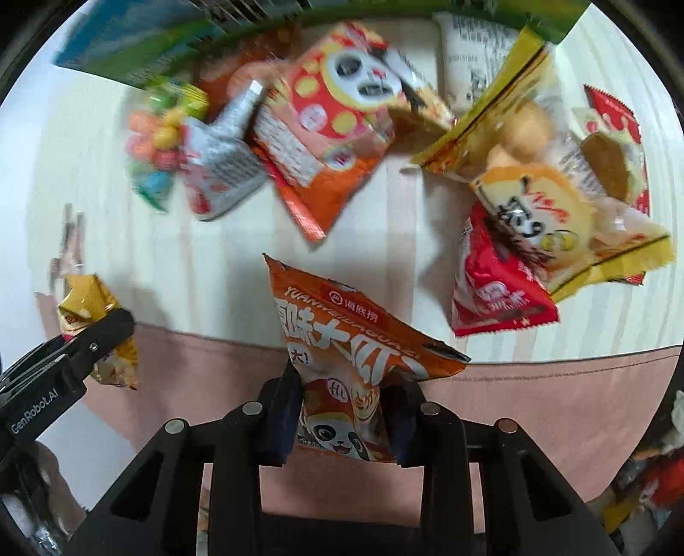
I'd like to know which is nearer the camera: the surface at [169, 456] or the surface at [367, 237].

the surface at [169, 456]

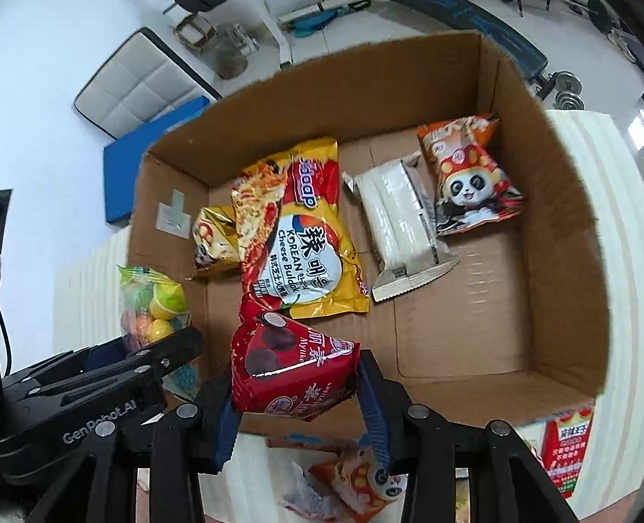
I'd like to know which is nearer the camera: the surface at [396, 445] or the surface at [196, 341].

the surface at [396, 445]

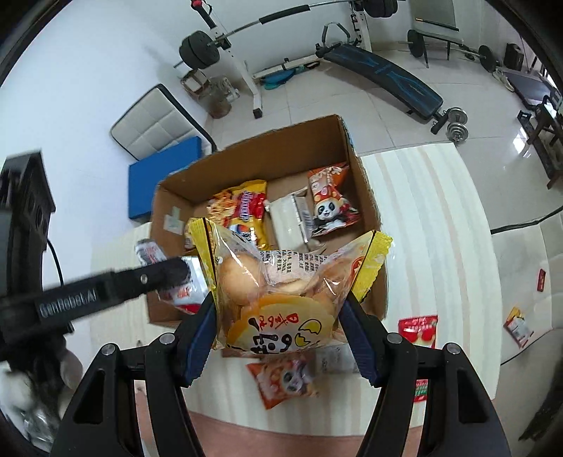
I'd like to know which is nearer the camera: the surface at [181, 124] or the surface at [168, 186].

the surface at [168, 186]

